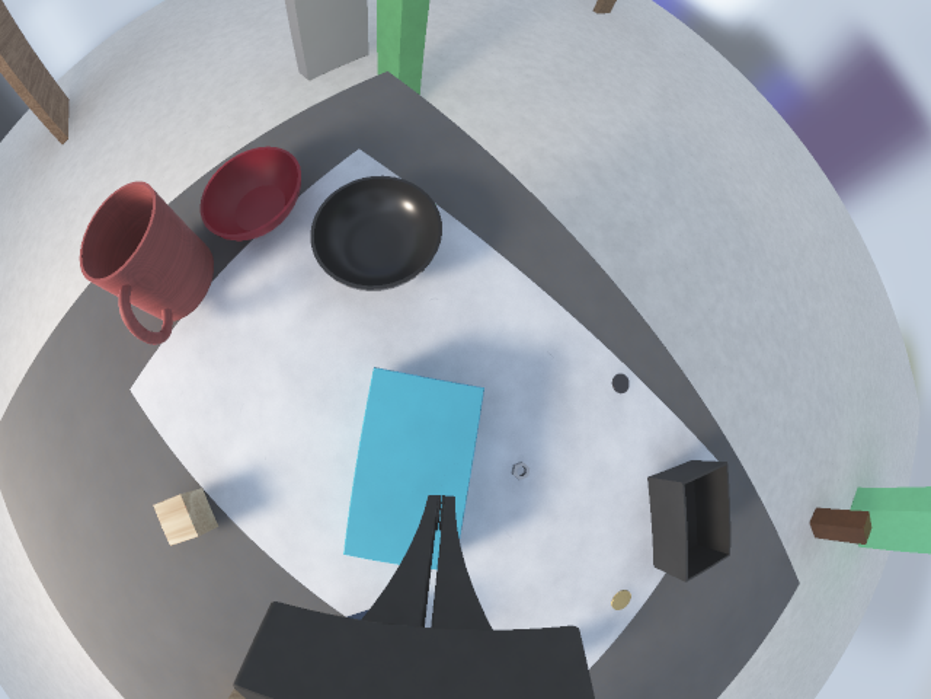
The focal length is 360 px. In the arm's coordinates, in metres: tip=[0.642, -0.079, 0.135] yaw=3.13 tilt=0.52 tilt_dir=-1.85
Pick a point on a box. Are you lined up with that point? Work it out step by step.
Box: pixel (409, 460)
Where the gripper would land: (431, 476)
Offset right in the image ≈ -0.016 m
Offset up in the image ≈ 0.011 m
Image right, in the arm's axes = (cos(yaw), sin(yaw)) = (cos(3.13), sin(3.13)) = (-1.000, 0.012)
Image up, in the arm's axes = (-sin(yaw), cos(yaw)) = (-0.012, -1.000)
Move = offset right × image right + offset up × image up = -0.016 × (-1.000, 0.012) + 0.011 × (-0.012, -1.000) = (0.016, -0.011) m
Goal = tip + move = (0.642, -0.079) + (0.016, -0.011) = (0.658, -0.090) m
Length of the move = √(0.016² + (-0.011)²) = 0.019 m
Lined up (within 0.02 m)? 0.019 < 0.02, so yes
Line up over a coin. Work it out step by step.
Coin: pixel (620, 383)
Where the gripper would land: (431, 476)
Offset right in the image ≈ 0.170 m
Offset up in the image ≈ 0.077 m
Image right, in the arm's axes = (cos(yaw), sin(yaw)) = (cos(3.13), sin(3.13)) = (-1.000, 0.012)
Image up, in the arm's axes = (-sin(yaw), cos(yaw)) = (-0.012, -1.000)
Move = offset right × image right + offset up × image up = 0.170 × (-1.000, 0.012) + 0.077 × (-0.012, -1.000) = (-0.171, -0.075) m
Goal = tip + move = (0.642, -0.079) + (-0.171, -0.075) = (0.471, -0.154) m
Length of the move = √((-0.171)² + (-0.075)²) = 0.187 m
Lined up already (within 0.02 m)? 0.187 ≥ 0.02, so no
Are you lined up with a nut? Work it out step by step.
Nut: pixel (525, 471)
Where the gripper would land: (431, 476)
Offset right in the image ≈ 0.078 m
Offset up in the image ≈ 0.001 m
Image right, in the arm's axes = (cos(yaw), sin(yaw)) = (cos(3.13), sin(3.13)) = (-1.000, 0.012)
Image up, in the arm's axes = (-sin(yaw), cos(yaw)) = (-0.012, -1.000)
Move = offset right × image right + offset up × image up = 0.078 × (-1.000, 0.012) + 0.001 × (-0.012, -1.000) = (-0.078, 0.000) m
Goal = tip + move = (0.642, -0.079) + (-0.078, 0.000) = (0.564, -0.079) m
Length of the move = √((-0.078)² + 0.000²) = 0.078 m
Lined up (within 0.02 m)? 0.078 ≥ 0.02, so no
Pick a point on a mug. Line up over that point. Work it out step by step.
Mug: pixel (157, 264)
Where the gripper would land: (431, 476)
Offset right in the image ≈ -0.218 m
Offset up in the image ≈ 0.129 m
Image right, in the arm's axes = (cos(yaw), sin(yaw)) = (cos(3.13), sin(3.13)) = (-1.000, 0.012)
Image up, in the arm's axes = (-sin(yaw), cos(yaw)) = (-0.012, -1.000)
Move = offset right × image right + offset up × image up = -0.218 × (-1.000, 0.012) + 0.129 × (-0.012, -1.000) = (0.216, -0.132) m
Goal = tip + move = (0.642, -0.079) + (0.216, -0.132) = (0.858, -0.211) m
Length of the move = √(0.216² + (-0.132)²) = 0.253 m
Lined up already (within 0.02 m)? 0.253 ≥ 0.02, so no
